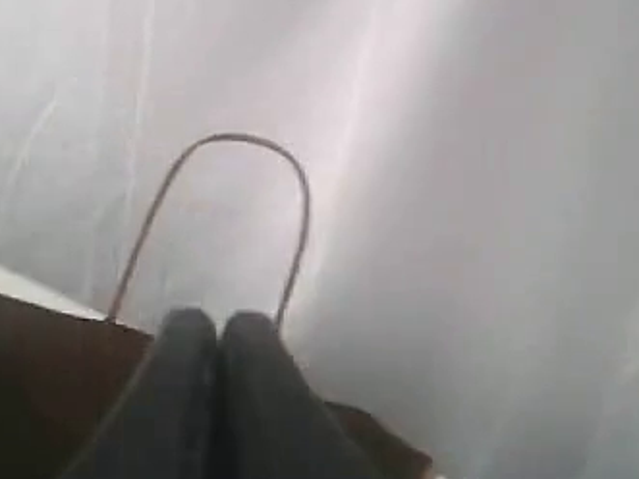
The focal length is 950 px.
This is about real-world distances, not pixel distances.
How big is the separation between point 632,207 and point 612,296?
0.073 m

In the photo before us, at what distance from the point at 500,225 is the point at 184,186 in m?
0.285

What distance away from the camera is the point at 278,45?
76.3 cm

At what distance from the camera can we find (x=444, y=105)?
729 mm

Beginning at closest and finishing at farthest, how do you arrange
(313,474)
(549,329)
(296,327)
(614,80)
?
1. (313,474)
2. (614,80)
3. (549,329)
4. (296,327)

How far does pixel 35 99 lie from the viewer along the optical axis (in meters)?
0.896

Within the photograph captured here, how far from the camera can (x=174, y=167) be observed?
85.7 cm

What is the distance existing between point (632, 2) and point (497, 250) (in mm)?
212

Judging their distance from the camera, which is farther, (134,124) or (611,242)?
(134,124)

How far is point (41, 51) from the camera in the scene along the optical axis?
87.1cm

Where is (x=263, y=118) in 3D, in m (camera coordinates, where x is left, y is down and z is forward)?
(0.047, -0.101, 0.798)

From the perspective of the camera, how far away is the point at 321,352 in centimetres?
86.9

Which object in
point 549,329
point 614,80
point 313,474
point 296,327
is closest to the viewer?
point 313,474

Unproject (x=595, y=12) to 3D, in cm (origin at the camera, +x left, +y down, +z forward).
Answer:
(-18.7, -15.5, 66.0)

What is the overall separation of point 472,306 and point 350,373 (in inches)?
5.40

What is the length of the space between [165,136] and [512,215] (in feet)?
1.018

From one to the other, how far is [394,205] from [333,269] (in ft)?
0.288

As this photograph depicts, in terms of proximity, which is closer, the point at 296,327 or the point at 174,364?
the point at 174,364

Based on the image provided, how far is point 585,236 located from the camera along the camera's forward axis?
2.394ft

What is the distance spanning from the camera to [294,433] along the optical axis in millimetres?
90

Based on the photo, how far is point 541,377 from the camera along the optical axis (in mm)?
793

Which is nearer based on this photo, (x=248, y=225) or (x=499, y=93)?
(x=499, y=93)

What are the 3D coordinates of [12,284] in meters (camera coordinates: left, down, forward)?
(0.290, 0.044, 0.888)
